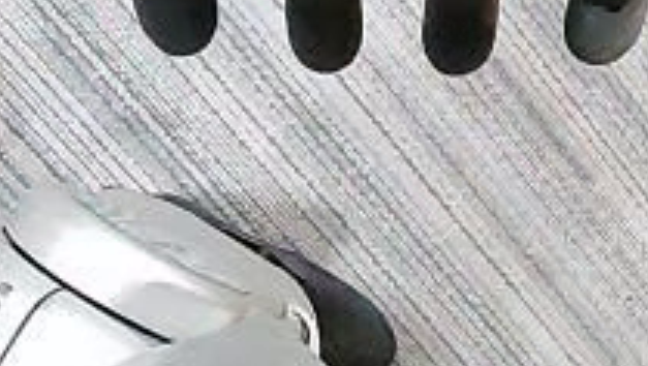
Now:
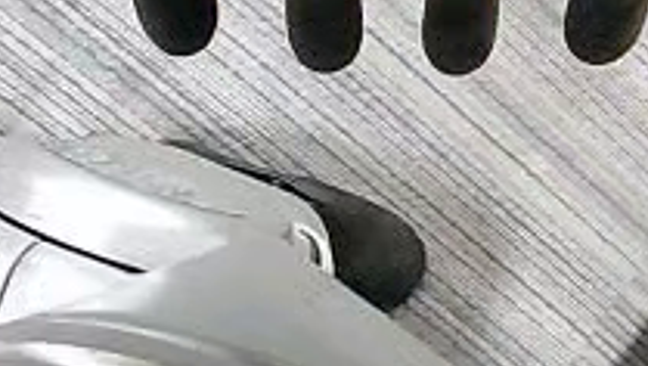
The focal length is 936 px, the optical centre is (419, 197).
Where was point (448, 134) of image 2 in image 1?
[434, 231]
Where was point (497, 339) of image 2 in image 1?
out of view
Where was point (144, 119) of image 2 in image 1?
[145, 171]
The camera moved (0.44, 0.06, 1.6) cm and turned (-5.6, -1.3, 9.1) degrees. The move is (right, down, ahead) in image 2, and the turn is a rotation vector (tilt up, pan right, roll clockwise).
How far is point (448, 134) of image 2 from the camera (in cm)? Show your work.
Match in image 1: (434, 231)
Lens distortion: small
Corrected for the turn = (434, 231) rotated by (5.6, 1.3, -9.1) degrees = (453, 135)
Disparity in x = 453 - 448 = 5 px, too small to triangulate
Depth by eye ≈ 60.8 cm
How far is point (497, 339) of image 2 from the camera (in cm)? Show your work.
Match in image 1: out of view, so can't triangulate
Depth by eye ≈ 62.1 cm
